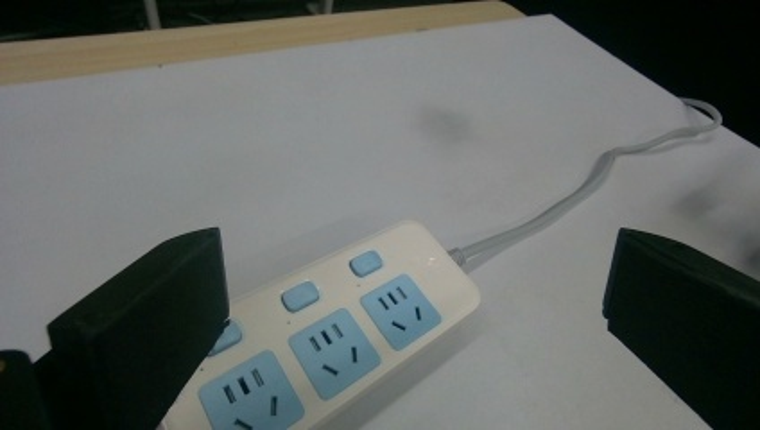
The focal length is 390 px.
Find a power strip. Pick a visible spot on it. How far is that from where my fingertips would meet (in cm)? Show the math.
Where the fingertips would meet: pixel (413, 241), depth ≈ 11.4 cm
Power strip: pixel (323, 332), depth ≈ 19.2 cm
Ahead = object depth − fingertip depth = 19.2 − 11.4 = 7.8 cm
Right of the fingertips ≈ -3.8 cm
Down from the fingertips ≈ 5.0 cm
Straight-line distance = √(ahead² + right² + down²) = √(7.8² + (-3.8)² + 5.0²) = 10.0 cm
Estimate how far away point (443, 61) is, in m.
0.444
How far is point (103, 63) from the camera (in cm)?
39.3
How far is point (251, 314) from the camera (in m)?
0.189
